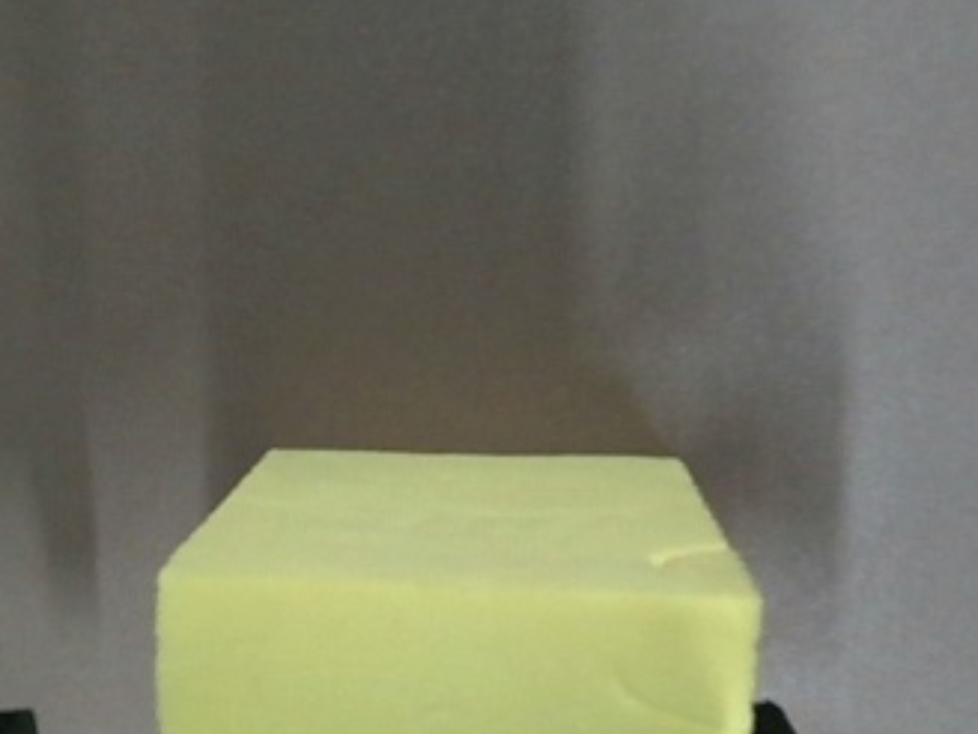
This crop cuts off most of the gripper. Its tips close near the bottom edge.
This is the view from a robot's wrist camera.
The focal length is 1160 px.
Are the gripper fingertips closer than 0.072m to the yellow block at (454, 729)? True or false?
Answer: True.
